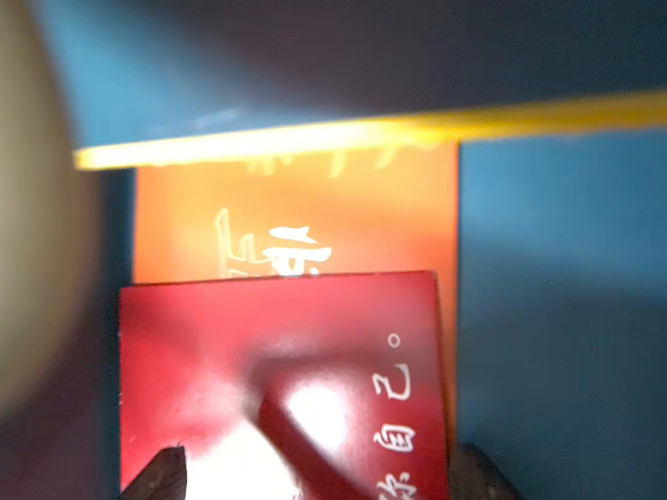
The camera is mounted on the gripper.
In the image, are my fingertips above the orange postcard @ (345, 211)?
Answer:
No.
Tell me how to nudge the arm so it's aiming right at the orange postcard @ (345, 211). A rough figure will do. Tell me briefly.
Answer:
About 1 cm right and 5 cm up.
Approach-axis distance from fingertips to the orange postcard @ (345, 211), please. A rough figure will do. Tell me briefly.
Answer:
Approximately 3 cm.
